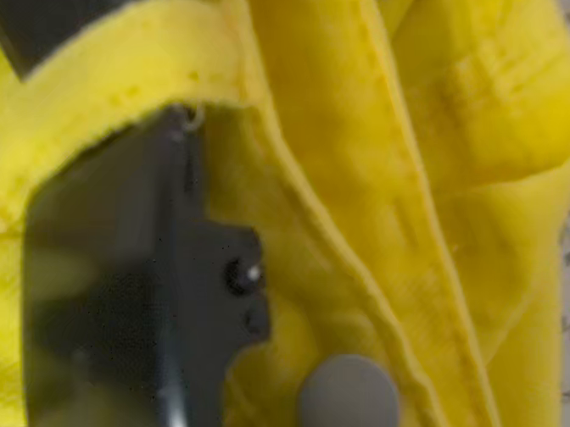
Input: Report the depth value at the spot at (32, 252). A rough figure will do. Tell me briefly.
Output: Estimated at 8 cm.
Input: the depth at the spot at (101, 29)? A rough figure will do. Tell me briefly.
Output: Close to 8 cm.
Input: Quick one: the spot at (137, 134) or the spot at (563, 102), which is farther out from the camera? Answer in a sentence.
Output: The farther one is the spot at (563, 102).
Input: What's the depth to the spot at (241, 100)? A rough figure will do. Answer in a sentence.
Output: It's 8 cm away.
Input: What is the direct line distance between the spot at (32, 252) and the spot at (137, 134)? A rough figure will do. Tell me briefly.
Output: Looks like 2 cm.
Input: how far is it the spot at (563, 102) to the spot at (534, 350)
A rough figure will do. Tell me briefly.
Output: About 5 cm apart.
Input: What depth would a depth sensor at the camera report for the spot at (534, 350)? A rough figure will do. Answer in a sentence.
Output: I'd say 11 cm.
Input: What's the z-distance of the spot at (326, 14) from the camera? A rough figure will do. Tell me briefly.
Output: Maybe 10 cm.
